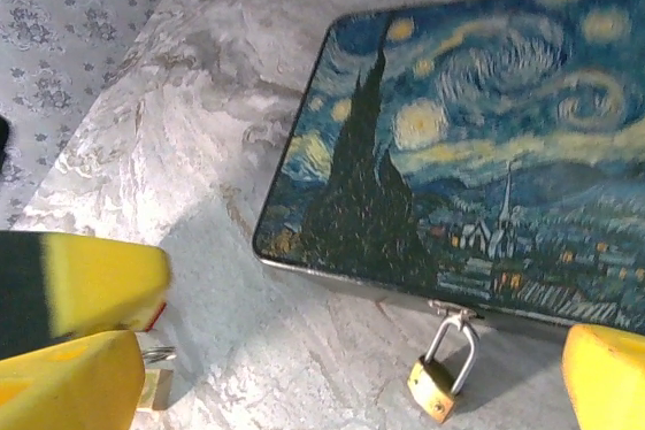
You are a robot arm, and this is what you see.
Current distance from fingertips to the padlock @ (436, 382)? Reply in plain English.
Looks like 17.2 centimeters.
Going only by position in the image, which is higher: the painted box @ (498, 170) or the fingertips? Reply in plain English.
The painted box @ (498, 170) is higher in the image.
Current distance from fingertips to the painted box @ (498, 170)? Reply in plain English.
Looks like 14.4 centimeters.
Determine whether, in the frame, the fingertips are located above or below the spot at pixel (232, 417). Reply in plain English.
The fingertips appear above the spot at pixel (232, 417) in the frame.
